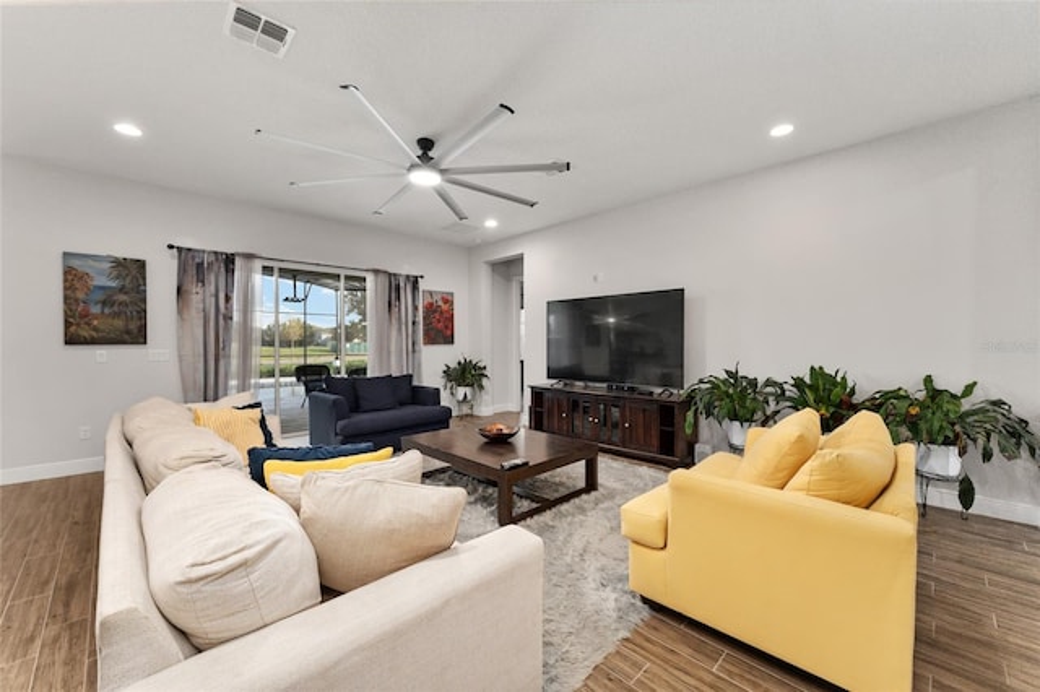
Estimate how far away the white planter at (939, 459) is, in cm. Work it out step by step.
Edges: (916, 462), (962, 462)
Actual span: about 30.1 cm
Apparent span = 962 - 916 = 46 px
Focal length: about 420 px
Distance = focal length * actual span / apparent span = 420 * 30.1 / 46 = 274.8 cm
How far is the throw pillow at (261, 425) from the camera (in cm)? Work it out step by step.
Edges: (242, 404), (276, 446)
Actual span: about 38.5 cm
Apparent span = sqrt((276 - 242)^2 + (446 - 404)^2) = 54 px
Distance = focal length * actual span / apparent span = 420 * 38.5 / 54 = 299.4 cm
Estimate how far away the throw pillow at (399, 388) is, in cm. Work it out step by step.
Edges: (401, 374), (401, 406)
Actual span: about 36.4 cm
Apparent span = 406 - 374 = 32 px
Distance = focal length * actual span / apparent span = 420 * 36.4 / 32 = 477.8 cm
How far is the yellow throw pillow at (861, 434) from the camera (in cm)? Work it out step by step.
Edges: (820, 444), (894, 448)
Actual span: about 34.4 cm
Apparent span = sqrt((894 - 820)^2 + (448 - 444)^2) = 74 px
Distance = focal length * actual span / apparent span = 420 * 34.4 / 74 = 195.2 cm
